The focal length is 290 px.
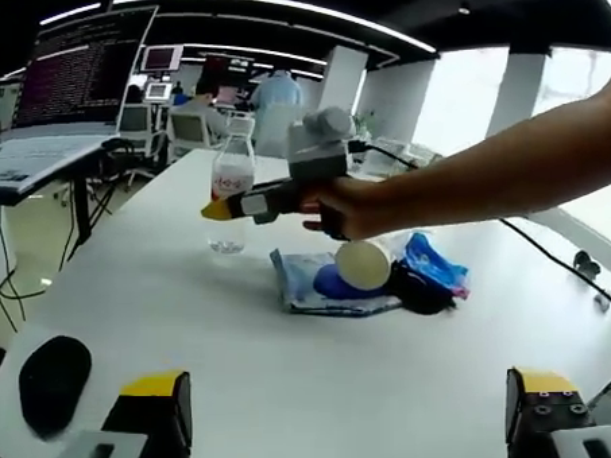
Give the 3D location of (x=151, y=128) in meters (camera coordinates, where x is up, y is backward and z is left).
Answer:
(0.983, -2.353, 1.497)

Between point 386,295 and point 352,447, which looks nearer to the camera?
point 352,447

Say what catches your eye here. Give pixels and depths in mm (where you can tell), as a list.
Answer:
- clear bottle (232, 185)
- white table (327, 367): 256 mm
- white cup (364, 263): 360 mm
- blue wrapper (437, 260): 415 mm
- black mouse (54, 383)

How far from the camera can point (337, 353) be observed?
0.276 m

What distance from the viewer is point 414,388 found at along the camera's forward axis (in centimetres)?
24.0

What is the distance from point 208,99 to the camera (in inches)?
89.03

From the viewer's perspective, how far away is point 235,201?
1.041 feet

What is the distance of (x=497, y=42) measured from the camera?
8.292 ft

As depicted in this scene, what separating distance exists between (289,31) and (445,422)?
6.185 m

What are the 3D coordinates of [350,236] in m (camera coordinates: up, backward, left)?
(-0.008, -0.312, -0.049)

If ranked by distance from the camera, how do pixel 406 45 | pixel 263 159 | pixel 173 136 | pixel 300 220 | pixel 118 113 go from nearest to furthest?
pixel 118 113, pixel 300 220, pixel 263 159, pixel 173 136, pixel 406 45

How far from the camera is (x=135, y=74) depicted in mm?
2705

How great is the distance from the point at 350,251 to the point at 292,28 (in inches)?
227.66

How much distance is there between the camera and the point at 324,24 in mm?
4236

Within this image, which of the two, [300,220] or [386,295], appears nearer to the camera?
[386,295]

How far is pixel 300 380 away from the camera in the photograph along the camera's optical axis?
0.236 metres

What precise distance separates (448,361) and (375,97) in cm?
637.0

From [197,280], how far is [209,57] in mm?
3449
